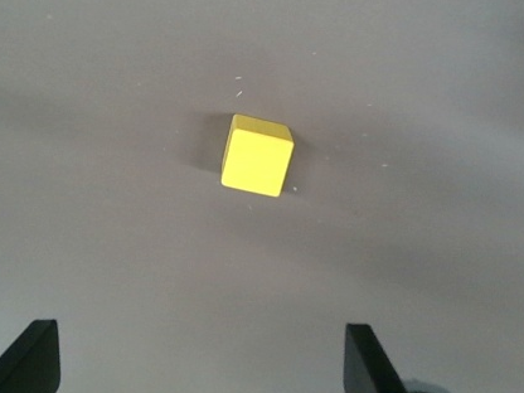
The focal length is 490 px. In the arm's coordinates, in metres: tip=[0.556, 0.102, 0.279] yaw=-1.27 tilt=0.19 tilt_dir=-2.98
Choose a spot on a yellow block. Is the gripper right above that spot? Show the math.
Yellow block: at (256, 156)
Spot straight below the gripper: (229, 144)
Error right in the picture ≈ 0.021 m
Error up in the picture ≈ -0.010 m
Picture right, in the arm's axes = (cos(yaw), sin(yaw)) = (cos(-1.27), sin(-1.27)) = (0.296, -0.955)
Picture up, in the arm's axes = (-sin(yaw), cos(yaw)) = (0.955, 0.296)
Move = error right × picture right + error up × picture up = 0.021 × (0.296, -0.955) + (-0.010) × (0.955, 0.296) = (-0.003, -0.023) m
Goal = tip + move = (0.556, 0.102) + (-0.003, -0.023) = (0.553, 0.079) m
Distance to move = √((-0.003)² + (-0.023)²) = 0.023 m
Lined up (within 0.02 m)? 0.023 ≥ 0.02, so no
